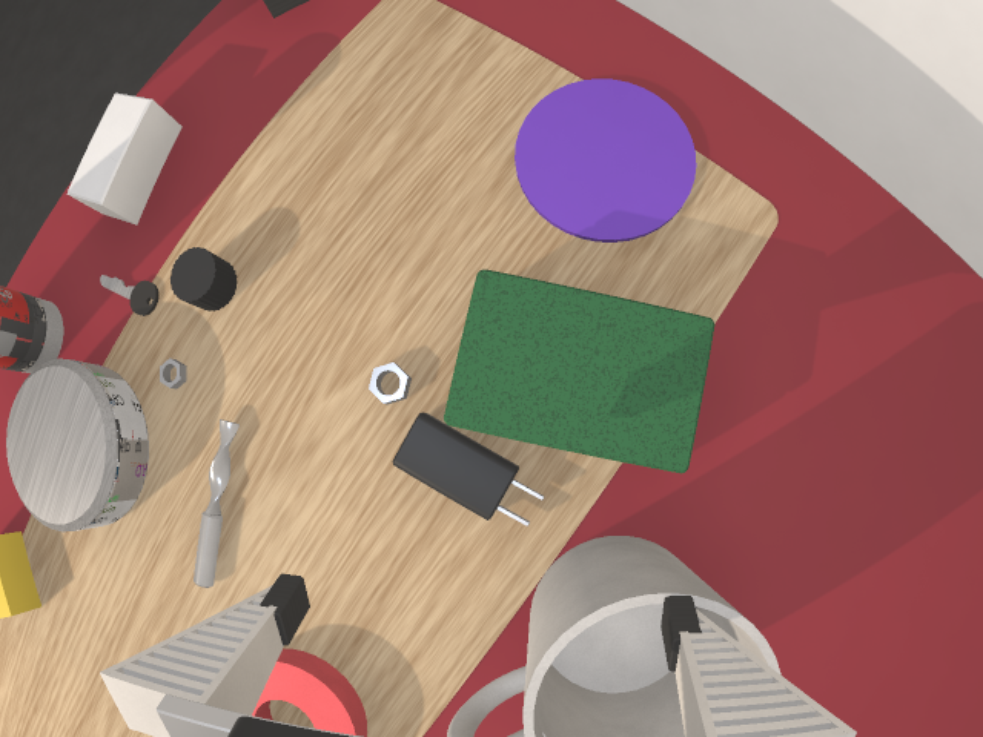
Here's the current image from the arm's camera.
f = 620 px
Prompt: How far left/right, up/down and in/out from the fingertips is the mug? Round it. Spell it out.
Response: right four centimetres, down nine centimetres and forward seven centimetres

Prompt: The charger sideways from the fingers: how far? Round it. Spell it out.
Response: left two centimetres

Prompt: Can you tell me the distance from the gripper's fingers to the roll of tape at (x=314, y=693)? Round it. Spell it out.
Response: fourteen centimetres

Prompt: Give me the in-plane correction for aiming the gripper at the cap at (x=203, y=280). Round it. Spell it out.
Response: left fourteen centimetres and up eight centimetres

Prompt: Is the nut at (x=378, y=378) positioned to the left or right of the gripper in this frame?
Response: left

